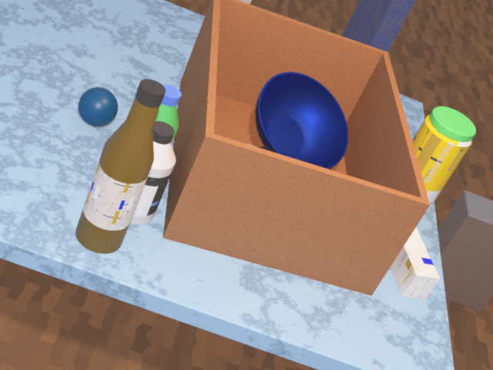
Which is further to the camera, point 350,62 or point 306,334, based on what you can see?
point 350,62

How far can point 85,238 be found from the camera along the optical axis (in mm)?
1052

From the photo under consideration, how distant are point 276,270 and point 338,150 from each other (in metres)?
0.229

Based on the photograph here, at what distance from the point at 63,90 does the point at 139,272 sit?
1.224 ft

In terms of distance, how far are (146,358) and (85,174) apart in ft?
3.233

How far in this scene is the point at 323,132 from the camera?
1.309 metres

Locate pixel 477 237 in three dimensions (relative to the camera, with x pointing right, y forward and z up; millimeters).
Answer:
(669, 2510, -151)

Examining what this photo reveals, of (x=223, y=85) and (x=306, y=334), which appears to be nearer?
(x=306, y=334)

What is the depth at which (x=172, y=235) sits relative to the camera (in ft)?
3.681

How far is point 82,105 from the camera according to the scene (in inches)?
48.26

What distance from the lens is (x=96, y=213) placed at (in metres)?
1.027

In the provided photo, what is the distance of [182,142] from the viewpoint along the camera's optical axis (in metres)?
1.201

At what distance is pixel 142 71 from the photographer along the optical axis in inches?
56.02

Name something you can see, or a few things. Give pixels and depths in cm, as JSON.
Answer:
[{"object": "bottle", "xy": [121, 174], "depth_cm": 98.7}, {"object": "bowl", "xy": [301, 120], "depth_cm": 131.5}]

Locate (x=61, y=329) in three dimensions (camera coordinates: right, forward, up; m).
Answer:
(-0.434, 2.028, -0.338)

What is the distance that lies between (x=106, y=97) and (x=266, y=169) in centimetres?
29.8

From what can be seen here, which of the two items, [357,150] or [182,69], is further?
[182,69]

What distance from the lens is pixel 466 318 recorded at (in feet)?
8.612
